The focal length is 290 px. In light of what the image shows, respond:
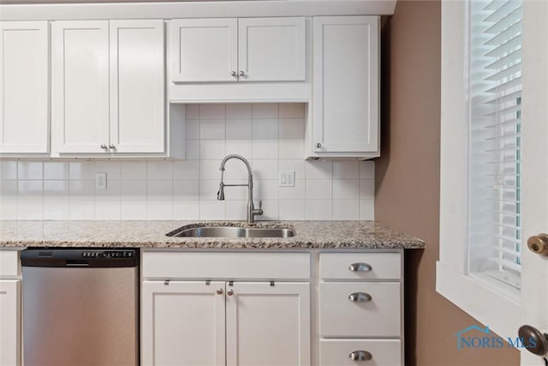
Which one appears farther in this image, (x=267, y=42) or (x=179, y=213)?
(x=179, y=213)

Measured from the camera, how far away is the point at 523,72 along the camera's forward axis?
0.61 meters

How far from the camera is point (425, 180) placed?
126 cm

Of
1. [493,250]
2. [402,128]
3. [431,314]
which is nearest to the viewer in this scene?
[493,250]

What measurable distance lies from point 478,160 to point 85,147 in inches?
77.3

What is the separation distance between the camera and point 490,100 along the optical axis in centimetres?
91

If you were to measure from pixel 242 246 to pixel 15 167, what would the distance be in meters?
1.85

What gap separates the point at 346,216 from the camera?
2008 millimetres

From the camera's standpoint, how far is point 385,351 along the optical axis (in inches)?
53.3

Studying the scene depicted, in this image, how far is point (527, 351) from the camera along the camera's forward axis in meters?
0.60

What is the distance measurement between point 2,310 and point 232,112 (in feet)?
5.34

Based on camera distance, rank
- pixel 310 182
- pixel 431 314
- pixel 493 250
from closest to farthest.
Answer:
pixel 493 250 < pixel 431 314 < pixel 310 182

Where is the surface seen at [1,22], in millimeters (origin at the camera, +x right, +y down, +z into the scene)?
(-1625, -954, 1704)

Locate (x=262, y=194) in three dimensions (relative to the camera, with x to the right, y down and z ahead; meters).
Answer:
(-0.08, 0.08, 2.01)

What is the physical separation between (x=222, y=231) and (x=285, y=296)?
2.44ft

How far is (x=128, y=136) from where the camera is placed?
1.70 metres

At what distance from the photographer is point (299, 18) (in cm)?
164

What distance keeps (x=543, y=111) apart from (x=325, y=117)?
1151 mm

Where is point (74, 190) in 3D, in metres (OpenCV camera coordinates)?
(-1.42, 0.05, 2.03)

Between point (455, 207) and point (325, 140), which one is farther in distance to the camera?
point (325, 140)

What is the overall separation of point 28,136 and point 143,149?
695 millimetres

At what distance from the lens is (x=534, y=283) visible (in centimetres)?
57

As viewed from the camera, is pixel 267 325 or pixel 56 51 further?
pixel 56 51
